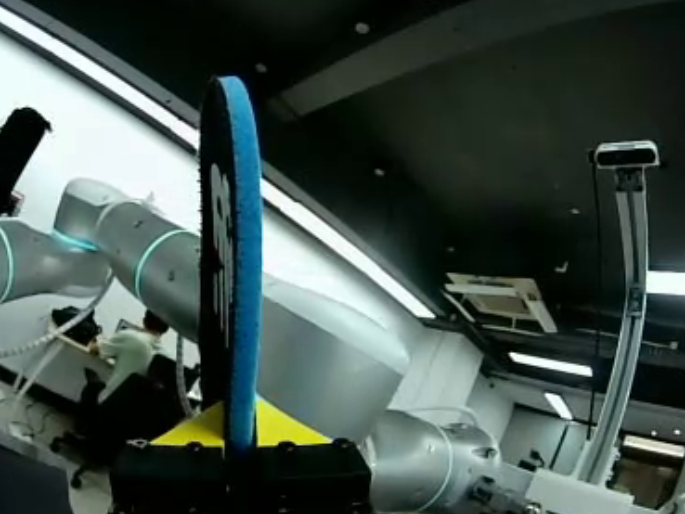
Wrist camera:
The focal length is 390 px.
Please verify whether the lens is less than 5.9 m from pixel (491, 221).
Yes.
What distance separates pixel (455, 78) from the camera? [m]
2.359 m.
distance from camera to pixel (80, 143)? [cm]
249.5 cm.
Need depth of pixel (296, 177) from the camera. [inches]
133.9 in.
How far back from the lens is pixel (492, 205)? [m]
3.417 m.
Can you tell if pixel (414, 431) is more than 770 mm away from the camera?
No.
